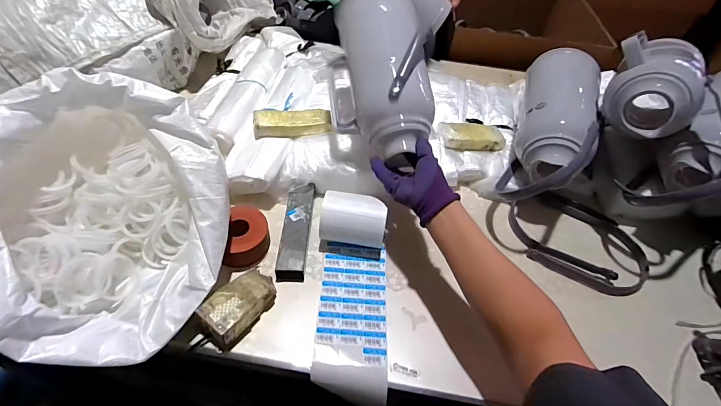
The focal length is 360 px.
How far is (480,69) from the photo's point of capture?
112.4 cm

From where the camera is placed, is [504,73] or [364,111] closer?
[364,111]

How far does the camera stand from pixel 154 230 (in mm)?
552

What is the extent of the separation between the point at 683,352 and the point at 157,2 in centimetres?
120.2

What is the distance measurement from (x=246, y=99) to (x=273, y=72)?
15.2cm

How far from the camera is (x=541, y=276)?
2.120ft

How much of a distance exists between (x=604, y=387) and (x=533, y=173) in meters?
0.462

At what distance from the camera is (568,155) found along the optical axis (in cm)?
63.3

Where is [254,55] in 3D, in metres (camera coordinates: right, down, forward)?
(-0.277, -0.387, 0.933)

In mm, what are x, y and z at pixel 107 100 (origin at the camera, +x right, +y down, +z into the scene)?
(-372, -151, 523)

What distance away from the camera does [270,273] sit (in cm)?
61.8

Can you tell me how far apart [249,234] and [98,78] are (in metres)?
0.319

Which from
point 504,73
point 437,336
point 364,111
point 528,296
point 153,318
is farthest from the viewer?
point 504,73

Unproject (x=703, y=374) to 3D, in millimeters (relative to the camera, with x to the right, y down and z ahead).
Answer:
(508, 254, 553)

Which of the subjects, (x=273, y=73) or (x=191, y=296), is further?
(x=273, y=73)

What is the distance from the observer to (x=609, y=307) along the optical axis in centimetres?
62.3

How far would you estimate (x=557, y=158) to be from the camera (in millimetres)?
642

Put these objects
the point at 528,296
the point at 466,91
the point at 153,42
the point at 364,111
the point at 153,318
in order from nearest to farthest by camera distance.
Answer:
the point at 528,296 < the point at 153,318 < the point at 364,111 < the point at 153,42 < the point at 466,91

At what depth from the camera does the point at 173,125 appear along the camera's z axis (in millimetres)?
552

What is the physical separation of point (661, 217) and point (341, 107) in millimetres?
692

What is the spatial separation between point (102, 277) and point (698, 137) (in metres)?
0.995

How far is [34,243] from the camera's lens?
485mm

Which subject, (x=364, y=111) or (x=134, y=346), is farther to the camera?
(x=364, y=111)
